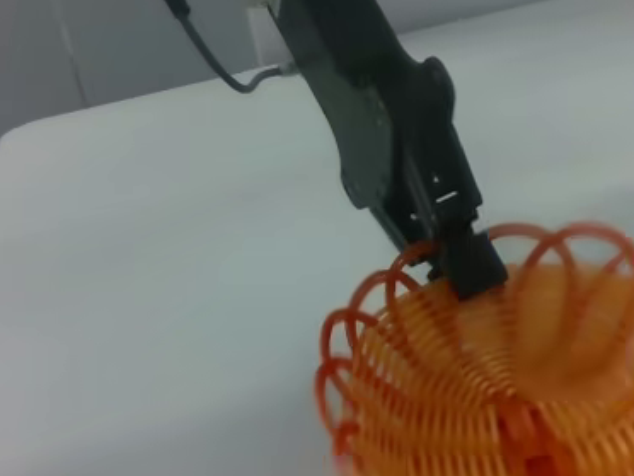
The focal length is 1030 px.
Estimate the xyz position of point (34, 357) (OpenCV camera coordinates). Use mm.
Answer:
(-123, 52, 457)

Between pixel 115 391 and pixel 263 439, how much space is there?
0.261ft

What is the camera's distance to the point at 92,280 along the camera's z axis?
517 mm

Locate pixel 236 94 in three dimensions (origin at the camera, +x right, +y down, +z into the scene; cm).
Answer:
(-5.9, -10.4, 75.6)

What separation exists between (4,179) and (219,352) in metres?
0.310

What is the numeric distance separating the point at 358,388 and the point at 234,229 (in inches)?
9.23

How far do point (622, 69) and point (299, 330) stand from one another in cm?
32.6

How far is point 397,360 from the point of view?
33.3 centimetres

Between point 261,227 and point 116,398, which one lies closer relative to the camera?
point 116,398

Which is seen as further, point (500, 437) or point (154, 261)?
point (154, 261)

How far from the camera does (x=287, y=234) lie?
0.520m

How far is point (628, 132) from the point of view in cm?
55.2

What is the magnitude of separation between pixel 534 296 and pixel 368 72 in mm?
95

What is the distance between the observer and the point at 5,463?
1.272 feet

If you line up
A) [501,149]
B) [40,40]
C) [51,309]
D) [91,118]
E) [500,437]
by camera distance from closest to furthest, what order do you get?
[500,437], [51,309], [501,149], [91,118], [40,40]

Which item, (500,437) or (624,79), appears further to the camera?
(624,79)

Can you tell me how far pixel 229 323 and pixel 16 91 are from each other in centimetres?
82.8

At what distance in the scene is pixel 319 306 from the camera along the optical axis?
0.448m

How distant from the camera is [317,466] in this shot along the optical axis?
0.348 m

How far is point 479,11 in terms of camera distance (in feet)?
2.694

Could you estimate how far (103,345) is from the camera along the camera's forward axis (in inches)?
17.89

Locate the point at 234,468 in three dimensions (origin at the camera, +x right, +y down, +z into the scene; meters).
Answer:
(-0.028, 0.079, 0.356)

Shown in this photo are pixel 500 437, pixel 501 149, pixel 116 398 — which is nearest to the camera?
pixel 500 437
